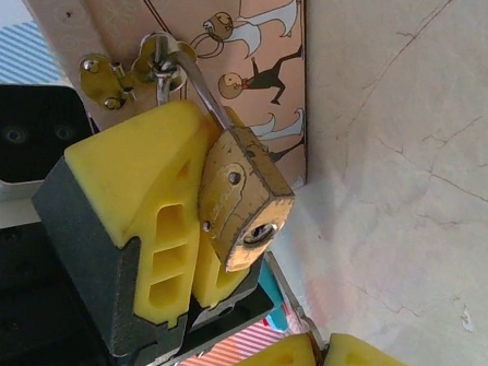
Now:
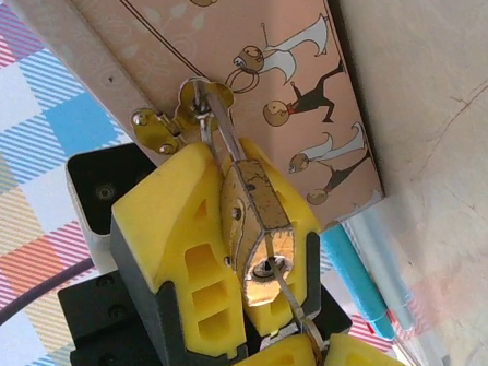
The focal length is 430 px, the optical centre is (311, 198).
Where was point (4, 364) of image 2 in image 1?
out of view
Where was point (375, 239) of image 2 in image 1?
hidden
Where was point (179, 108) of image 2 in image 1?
moved
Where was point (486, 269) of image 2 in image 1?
[404, 218]
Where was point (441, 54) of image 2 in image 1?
out of view
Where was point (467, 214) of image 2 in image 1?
[394, 161]
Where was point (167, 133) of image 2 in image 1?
moved
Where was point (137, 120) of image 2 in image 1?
moved
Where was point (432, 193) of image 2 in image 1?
[359, 147]
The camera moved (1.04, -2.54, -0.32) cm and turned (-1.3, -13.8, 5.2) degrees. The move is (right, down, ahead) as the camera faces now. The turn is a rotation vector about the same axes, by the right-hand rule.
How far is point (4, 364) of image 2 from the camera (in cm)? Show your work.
Match in image 1: out of view, so can't triangulate
Depth by eye ≈ 68.8 cm
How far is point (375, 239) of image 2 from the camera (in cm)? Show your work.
Match in image 1: hidden, so can't triangulate
Depth by eye ≈ 35.8 cm
